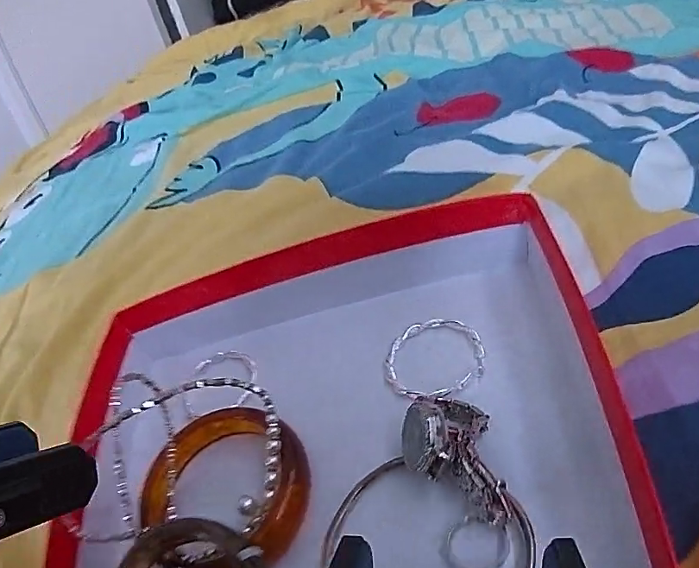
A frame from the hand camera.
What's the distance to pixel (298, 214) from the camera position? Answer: 313 mm
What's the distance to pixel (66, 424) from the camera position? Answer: 267 mm
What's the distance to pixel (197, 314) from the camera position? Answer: 250 mm
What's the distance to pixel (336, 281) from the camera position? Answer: 239 mm
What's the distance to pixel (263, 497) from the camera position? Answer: 175 mm
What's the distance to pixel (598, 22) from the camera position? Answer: 479 mm
